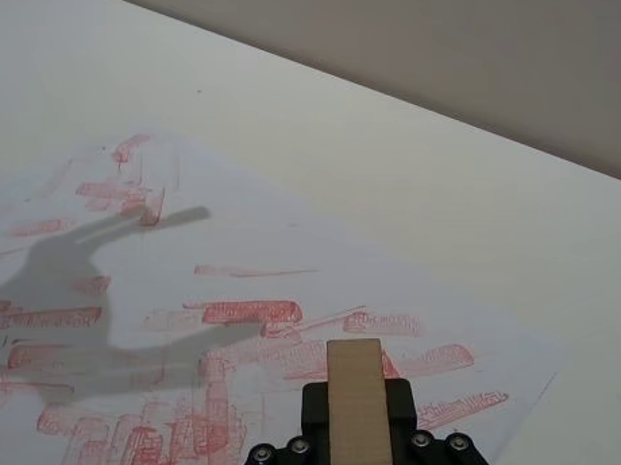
The z-distance from the camera to the spot at pixel (x=581, y=105) is 12.8 in.
From where the picture was taken, the small light-tan wooden stamp block at (x=357, y=396) is about 5.9 in away.
Between the spot at pixel (x=60, y=126) and the small light-tan wooden stamp block at (x=357, y=396), the distance is 11.9 in.
The distance between the lens and the spot at pixel (x=226, y=360) is 8.4 in.
